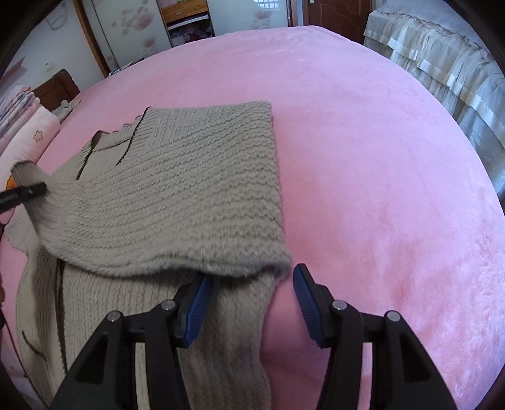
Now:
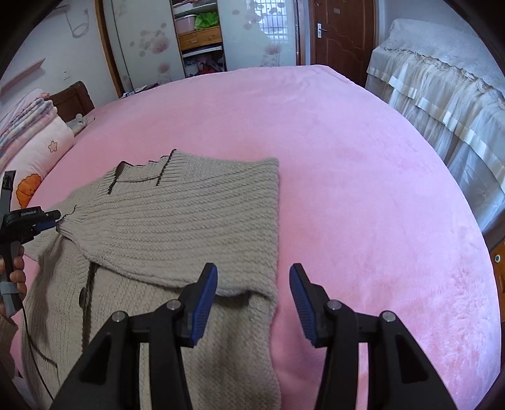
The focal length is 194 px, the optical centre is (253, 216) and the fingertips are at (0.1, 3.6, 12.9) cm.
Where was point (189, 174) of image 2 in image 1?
[163, 128]
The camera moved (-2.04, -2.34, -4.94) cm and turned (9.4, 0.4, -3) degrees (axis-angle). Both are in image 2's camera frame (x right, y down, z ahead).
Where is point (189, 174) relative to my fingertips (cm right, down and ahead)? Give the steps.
In image 1: (163, 128)
Lens distortion: too large to triangulate
Estimated depth ≈ 29.7 cm
Right of the camera ≈ -10.3 cm
Down from the camera ≈ -6.8 cm
Offset = (right, down, depth) - fingertips = (-10.3, -6.8, 29.7) - (0.1, 3.6, 12.9) = (-10.4, -10.4, 16.8) cm
Between the fingers? no
